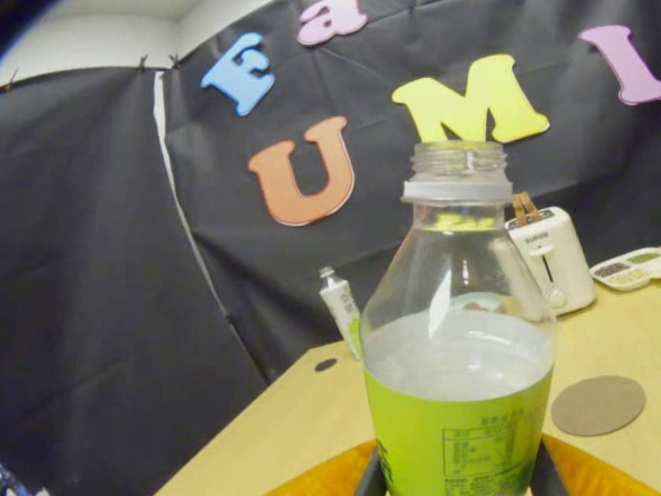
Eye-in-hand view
- What is the distance between the camera and the round cork coaster at (x=599, y=403), in inches? No need to be exact. Don't use digits.
- nine inches
- Need depth of the spot at pixel (x=267, y=478) from the camera. (in inches) No need to be exact. Don't use digits.
- fourteen inches
- depth from camera for the spot at pixel (x=366, y=488)
(in inches) No need to be exact. Don't use digits.
- four inches
- How far back from the lens is the spot at pixel (x=450, y=130), in inches? No need to be exact. Don't use digits.
- thirty-two inches
- Checking: how far is the spot at pixel (x=524, y=119) from my camera right now, in inches? No need to be exact. Don't use digits.
- twenty-eight inches
- Estimate depth: the spot at pixel (x=341, y=50). (in inches) No need to be exact. Don't use digits.
- thirty-six inches
- How far does the spot at pixel (x=327, y=194) lie from the point of view of this shot, in inches? No need to be exact. Don't use digits.
- thirty-seven inches
- Depth estimate for the spot at pixel (x=516, y=154), please. (in inches) No need to be exact. Don't use digits.
- twenty-nine inches
